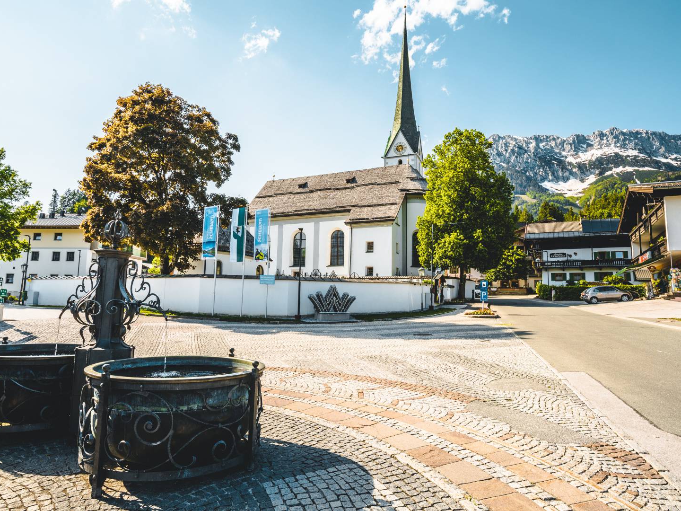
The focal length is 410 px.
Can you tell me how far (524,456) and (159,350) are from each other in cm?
953

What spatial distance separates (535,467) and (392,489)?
1399 mm

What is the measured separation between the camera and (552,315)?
939 inches

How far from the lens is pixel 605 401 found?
5.96 m

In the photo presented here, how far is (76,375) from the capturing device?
3.84 m

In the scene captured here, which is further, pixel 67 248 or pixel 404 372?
pixel 67 248

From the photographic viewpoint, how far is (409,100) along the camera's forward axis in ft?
177

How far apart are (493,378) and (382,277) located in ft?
78.5

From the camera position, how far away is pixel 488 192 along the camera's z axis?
35.2 m

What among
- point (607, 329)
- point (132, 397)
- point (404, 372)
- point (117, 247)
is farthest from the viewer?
point (607, 329)

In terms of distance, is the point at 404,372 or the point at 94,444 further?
the point at 404,372

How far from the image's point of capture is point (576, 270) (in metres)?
59.4

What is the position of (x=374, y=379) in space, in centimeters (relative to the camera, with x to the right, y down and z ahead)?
(61, 221, 743)

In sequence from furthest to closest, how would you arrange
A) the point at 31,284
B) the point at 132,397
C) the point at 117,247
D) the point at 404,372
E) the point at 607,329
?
1. the point at 31,284
2. the point at 607,329
3. the point at 404,372
4. the point at 117,247
5. the point at 132,397

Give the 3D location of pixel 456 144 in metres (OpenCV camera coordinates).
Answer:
(10.28, -9.93, 37.08)

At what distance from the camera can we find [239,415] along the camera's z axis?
316 cm

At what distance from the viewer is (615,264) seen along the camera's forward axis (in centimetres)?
5678

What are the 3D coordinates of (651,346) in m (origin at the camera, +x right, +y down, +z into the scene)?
(8.72, 2.54, 11.75)

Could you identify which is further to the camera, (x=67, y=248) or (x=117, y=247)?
(x=67, y=248)

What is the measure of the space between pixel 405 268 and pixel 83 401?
131 feet

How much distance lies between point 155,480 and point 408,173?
45.5 meters

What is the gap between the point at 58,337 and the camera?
13296 mm

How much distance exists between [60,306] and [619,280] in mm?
52880
